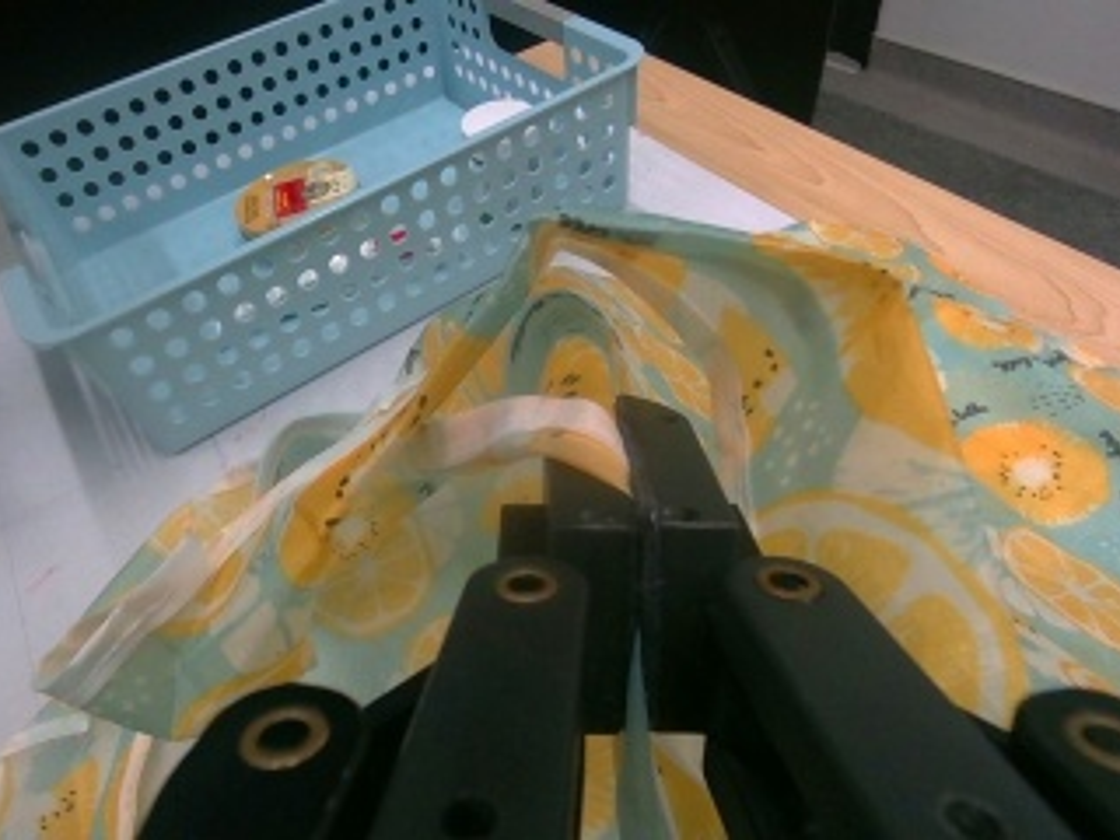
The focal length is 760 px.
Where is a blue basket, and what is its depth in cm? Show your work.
Location: (201, 316)
Opposite edges: (12, 318), (636, 78)
Size in pixels = sqrt((636 - 12)^2 + (318 - 78)^2) = 669 px
True size ≈ 28.3 cm
Distance = focal length * true size / size in pixels = 760 * 28.3 / 669 = 32.1 cm
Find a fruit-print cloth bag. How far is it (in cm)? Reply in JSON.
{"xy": [1044, 516], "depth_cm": 26.2}
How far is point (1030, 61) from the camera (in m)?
1.449
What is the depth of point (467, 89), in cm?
49.8
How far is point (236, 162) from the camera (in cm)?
47.0
